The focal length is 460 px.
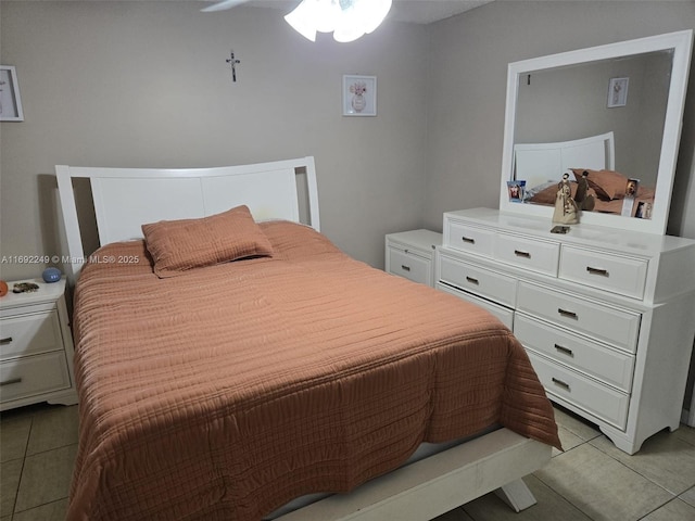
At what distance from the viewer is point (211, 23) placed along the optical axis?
9.34 ft

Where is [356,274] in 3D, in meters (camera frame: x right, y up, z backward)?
(0.05, -0.07, -2.35)

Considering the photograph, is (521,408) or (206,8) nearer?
(521,408)

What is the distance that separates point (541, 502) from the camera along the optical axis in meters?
1.82

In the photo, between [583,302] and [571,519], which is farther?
[583,302]

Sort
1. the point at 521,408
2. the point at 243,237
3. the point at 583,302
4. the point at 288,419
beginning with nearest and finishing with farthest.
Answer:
the point at 288,419
the point at 521,408
the point at 583,302
the point at 243,237

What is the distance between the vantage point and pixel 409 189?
3791mm

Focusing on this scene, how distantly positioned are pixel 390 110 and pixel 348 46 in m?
0.56

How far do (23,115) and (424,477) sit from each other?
2695 mm

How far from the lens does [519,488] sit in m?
1.79

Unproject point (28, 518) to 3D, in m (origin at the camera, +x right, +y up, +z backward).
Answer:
(-1.21, -0.98, -1.75)

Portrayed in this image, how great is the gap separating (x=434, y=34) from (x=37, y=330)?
3281 mm

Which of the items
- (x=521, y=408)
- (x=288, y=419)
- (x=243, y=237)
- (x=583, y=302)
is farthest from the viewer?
(x=243, y=237)

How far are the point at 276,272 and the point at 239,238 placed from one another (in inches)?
15.0

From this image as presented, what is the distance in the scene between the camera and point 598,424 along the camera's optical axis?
217cm

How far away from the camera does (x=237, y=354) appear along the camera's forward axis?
4.78 ft

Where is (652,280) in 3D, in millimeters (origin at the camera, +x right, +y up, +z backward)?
(1250, -82, -1900)

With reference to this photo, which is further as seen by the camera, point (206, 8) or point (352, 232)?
point (352, 232)

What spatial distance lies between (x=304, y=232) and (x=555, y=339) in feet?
5.12

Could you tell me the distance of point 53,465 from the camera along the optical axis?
6.75ft

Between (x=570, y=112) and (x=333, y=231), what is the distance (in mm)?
1763

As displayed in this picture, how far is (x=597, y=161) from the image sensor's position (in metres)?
2.42

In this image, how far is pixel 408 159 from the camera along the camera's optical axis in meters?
3.72
